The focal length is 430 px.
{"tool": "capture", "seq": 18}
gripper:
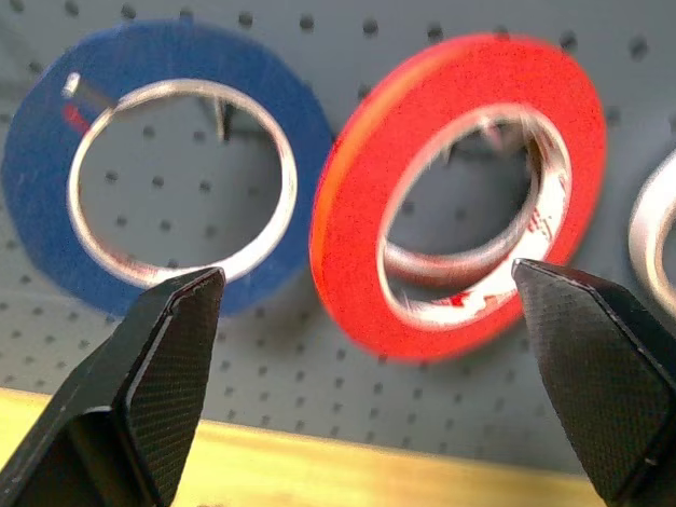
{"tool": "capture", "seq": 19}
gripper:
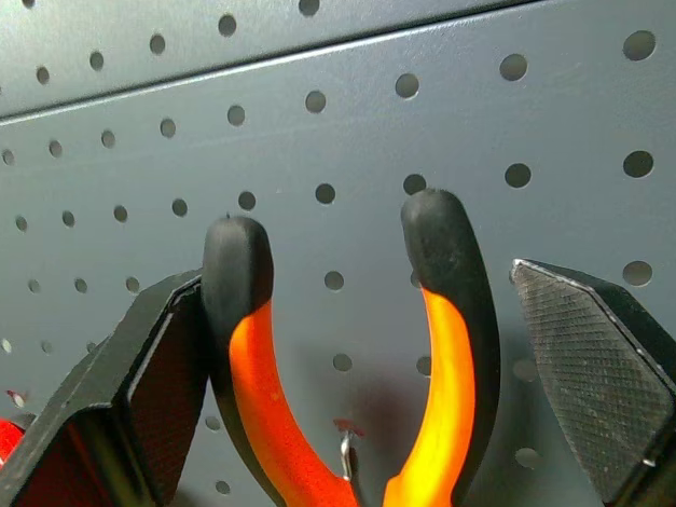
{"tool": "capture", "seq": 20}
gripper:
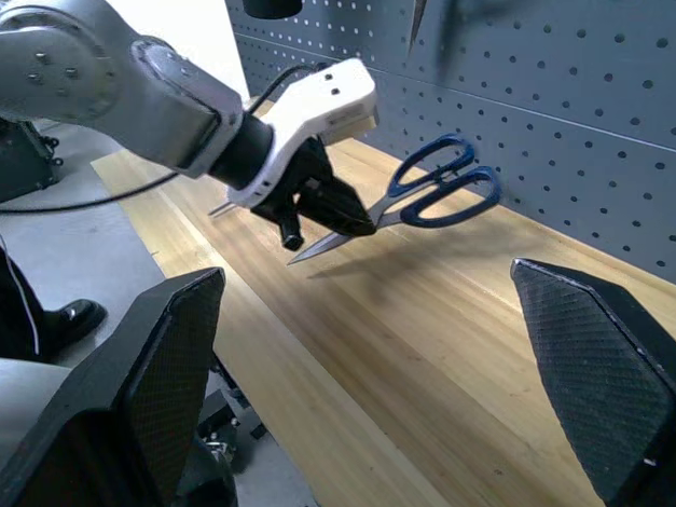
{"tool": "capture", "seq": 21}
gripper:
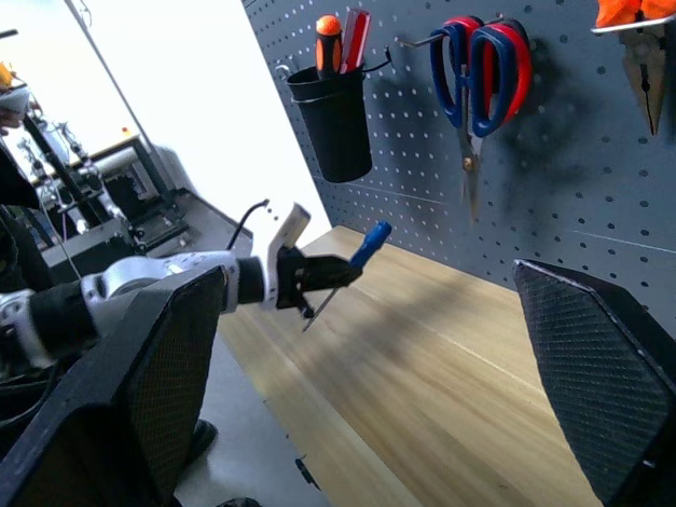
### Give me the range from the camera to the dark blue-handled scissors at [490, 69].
307 mm

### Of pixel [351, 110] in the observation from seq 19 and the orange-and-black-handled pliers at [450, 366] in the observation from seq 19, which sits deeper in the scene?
pixel [351, 110] in the observation from seq 19

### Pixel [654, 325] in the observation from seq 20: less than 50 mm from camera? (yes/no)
no

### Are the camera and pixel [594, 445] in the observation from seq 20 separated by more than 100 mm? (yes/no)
no

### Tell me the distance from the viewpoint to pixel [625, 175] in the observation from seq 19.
110 mm

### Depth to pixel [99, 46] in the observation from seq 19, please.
149 mm

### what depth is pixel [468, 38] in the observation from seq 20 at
343 mm

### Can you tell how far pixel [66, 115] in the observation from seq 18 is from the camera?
134 mm

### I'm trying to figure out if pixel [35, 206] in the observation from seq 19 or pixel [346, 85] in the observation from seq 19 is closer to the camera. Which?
pixel [346, 85] in the observation from seq 19

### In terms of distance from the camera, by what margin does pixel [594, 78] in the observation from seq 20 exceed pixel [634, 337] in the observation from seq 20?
214 mm

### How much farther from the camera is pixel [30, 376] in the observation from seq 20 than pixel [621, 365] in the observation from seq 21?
278 mm

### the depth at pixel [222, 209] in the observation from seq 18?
203 mm

